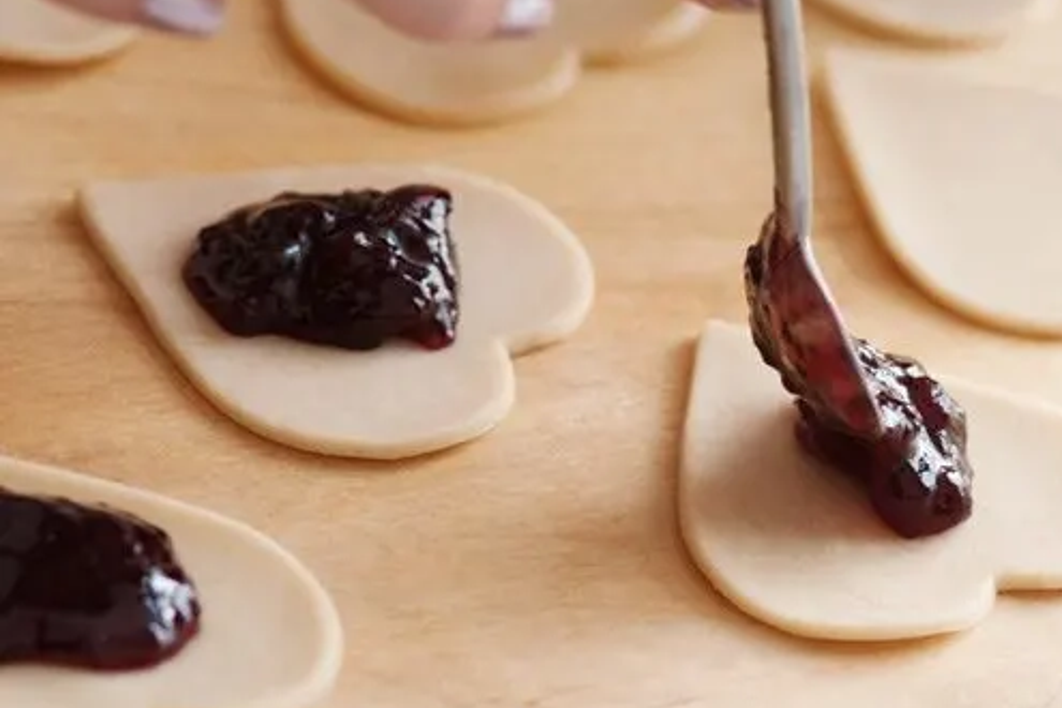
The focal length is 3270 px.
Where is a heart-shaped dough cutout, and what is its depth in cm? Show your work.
Location: (331, 380)
Endpoints: (116, 273), (567, 333)
Size in the image = sqrt((567 - 116)^2 + (333 - 273)^2) = 455 px
Physical size ≈ 6.0 cm
Depth = focal length * physical size / size in the image = 3270 * 6.0 / 455 = 43.1 cm
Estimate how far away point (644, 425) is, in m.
0.432
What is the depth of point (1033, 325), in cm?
45.7
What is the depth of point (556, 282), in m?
0.447
